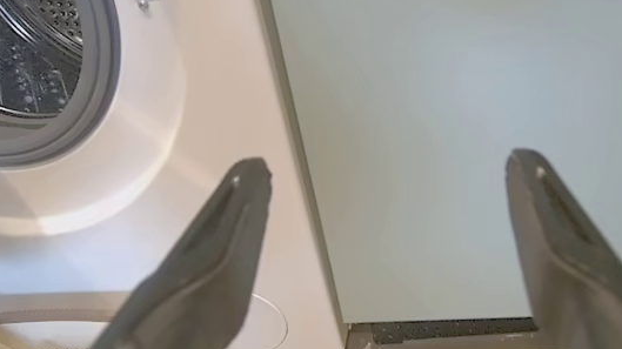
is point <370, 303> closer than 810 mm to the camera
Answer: Yes.
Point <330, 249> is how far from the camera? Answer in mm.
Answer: 603 mm, roughly.
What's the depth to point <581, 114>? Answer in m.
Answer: Around 0.464 m.
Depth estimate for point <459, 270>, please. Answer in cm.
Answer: 59.5 cm or so.
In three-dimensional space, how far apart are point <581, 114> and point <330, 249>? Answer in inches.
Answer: Just about 11.0 in.
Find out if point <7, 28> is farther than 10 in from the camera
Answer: Yes.
